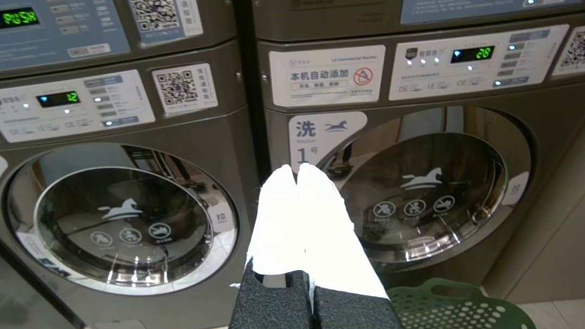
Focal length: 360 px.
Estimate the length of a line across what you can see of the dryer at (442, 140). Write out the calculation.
Actual size ≈ 65.0 cm
Opposite edges: (268, 140), (568, 140)
Apparent size = 568 - 268 = 300 px
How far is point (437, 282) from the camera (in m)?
0.954
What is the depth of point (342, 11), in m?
0.533
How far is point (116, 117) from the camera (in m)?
0.645
